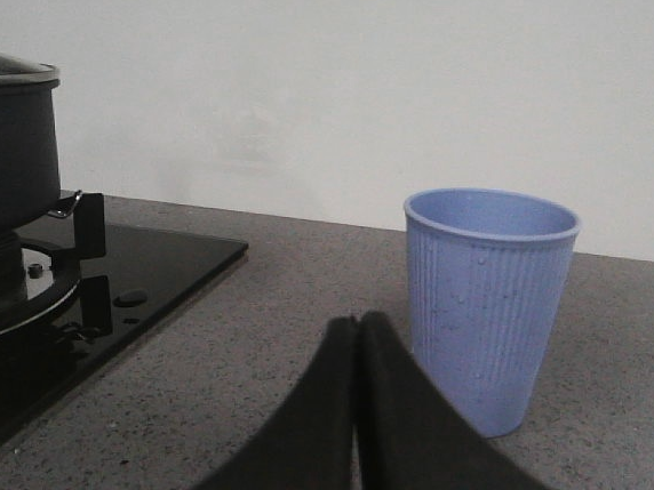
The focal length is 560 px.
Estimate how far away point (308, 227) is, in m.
0.56
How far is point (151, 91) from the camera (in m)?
0.59
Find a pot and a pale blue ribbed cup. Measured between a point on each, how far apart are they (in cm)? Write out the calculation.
Pot: at (24, 141), depth ≈ 33.5 cm
Pale blue ribbed cup: at (489, 250), depth ≈ 23.3 cm
Offset across the image ≈ 26.0 cm
Depth offset = 33.5 - 23.3 = 10.2 cm
Distance = √(offset across the image² + depth offset²) = √(26.0² + 10.2²) = 27.9 cm
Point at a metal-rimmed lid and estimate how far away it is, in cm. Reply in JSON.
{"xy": [12, 70], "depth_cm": 33.7}
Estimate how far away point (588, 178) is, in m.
0.52
